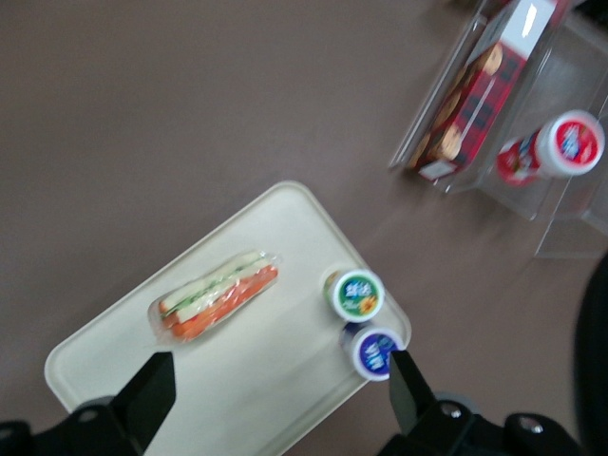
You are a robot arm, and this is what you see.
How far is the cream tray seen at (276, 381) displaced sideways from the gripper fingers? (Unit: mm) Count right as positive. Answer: -31
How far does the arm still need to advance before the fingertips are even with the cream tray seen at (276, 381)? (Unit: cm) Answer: 28.1
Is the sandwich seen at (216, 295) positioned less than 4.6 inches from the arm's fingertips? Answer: no
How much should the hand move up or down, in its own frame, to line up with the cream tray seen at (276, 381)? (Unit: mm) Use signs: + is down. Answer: 175
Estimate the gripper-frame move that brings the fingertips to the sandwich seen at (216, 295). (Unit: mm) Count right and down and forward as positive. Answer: (-91, 50, 235)
